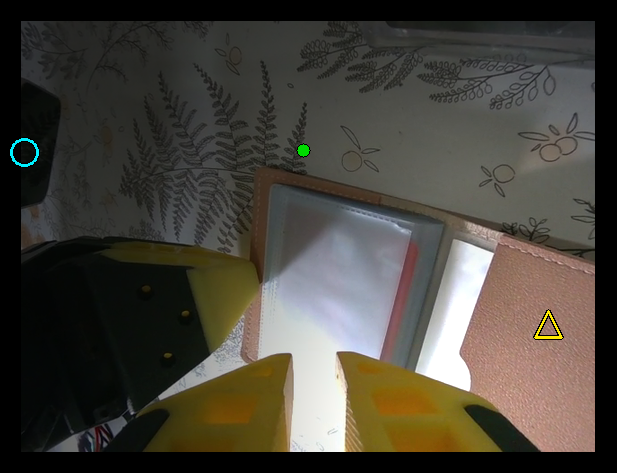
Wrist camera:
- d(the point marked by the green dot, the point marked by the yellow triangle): 10.4 centimeters
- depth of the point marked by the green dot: 14.5 centimeters
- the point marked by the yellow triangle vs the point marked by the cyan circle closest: The point marked by the yellow triangle
